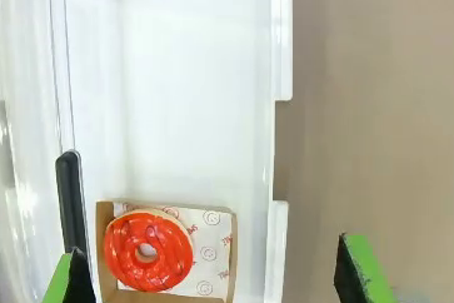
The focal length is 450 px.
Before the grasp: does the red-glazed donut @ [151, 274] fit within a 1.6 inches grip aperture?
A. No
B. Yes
A
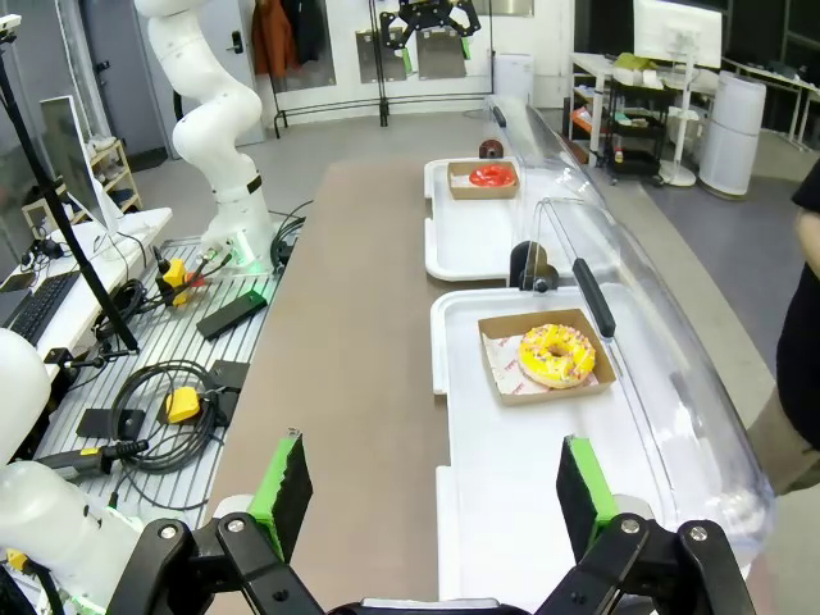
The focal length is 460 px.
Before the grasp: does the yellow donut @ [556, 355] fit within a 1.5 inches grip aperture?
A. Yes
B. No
B
